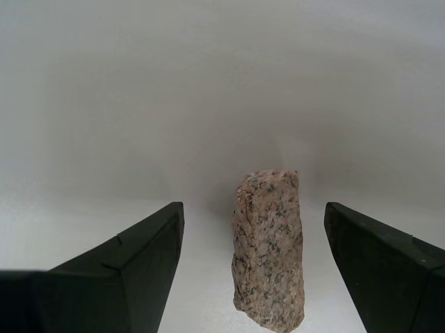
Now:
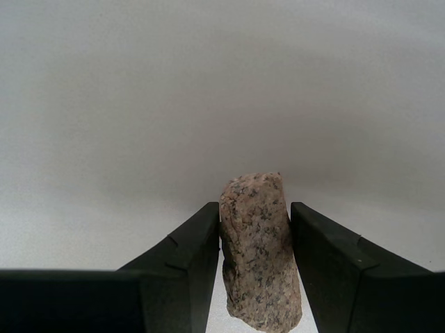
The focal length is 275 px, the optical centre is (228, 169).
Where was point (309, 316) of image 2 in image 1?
[312, 318]
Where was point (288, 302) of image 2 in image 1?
[293, 302]
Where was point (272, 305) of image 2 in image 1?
[278, 303]
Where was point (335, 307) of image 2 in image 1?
on the gripper
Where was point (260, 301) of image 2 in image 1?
[267, 297]
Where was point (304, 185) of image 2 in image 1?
[312, 187]
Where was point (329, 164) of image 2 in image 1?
[337, 167]
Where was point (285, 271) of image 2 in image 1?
[293, 270]
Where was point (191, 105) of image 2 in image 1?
[203, 105]
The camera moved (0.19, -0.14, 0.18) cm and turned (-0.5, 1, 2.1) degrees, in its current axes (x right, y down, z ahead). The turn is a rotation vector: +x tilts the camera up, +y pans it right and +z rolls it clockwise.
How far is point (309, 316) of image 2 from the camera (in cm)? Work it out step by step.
In image 1: (312, 318)
Lens distortion: small
Without the rotation = (312, 318) rotated by (0.5, -1, -2.1) degrees = (312, 311)
Parallax in y = 311 - 316 = -5 px, too small to triangulate
Estimated depth ≈ 13.2 cm
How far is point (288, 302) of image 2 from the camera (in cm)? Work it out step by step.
In image 1: (293, 302)
Lens distortion: small
Without the rotation = (293, 302) rotated by (0.5, -1, -2.1) degrees = (292, 296)
Parallax in y = 296 - 302 = -6 px, too small to triangulate
Estimated depth ≈ 9.8 cm
